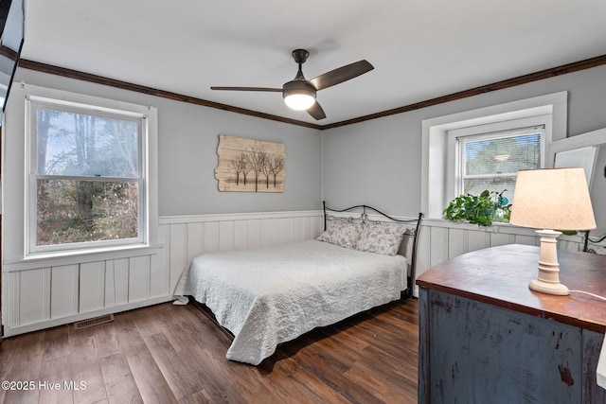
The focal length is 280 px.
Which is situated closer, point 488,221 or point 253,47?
point 253,47

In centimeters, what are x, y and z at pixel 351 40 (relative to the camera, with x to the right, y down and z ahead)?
(35, -116, 201)

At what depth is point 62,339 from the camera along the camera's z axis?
7.63ft

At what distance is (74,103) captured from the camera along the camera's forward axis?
2568 mm

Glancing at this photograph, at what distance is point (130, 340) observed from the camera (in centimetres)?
233

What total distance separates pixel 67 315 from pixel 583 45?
4.75 meters

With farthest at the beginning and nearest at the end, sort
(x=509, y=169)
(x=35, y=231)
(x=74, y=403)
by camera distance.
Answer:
(x=509, y=169), (x=35, y=231), (x=74, y=403)

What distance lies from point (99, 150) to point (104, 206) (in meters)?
0.56

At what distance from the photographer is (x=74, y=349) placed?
2.18 m

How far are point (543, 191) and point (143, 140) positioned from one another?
3.34 meters

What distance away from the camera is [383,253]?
327 centimetres

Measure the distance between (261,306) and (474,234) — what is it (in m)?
2.31

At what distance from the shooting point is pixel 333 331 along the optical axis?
2.56 metres

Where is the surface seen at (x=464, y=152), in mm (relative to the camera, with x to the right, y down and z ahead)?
(1892, -577, 3301)

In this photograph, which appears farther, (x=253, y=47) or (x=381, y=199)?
(x=381, y=199)

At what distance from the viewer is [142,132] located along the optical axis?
302cm

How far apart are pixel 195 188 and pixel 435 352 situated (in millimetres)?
2905

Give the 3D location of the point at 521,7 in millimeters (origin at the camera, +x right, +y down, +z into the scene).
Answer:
(1276, -1140, 1646)

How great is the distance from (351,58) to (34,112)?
2774mm

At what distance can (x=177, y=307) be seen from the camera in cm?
301

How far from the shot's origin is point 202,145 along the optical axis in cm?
335

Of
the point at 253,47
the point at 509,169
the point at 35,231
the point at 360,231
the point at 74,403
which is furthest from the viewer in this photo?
the point at 360,231
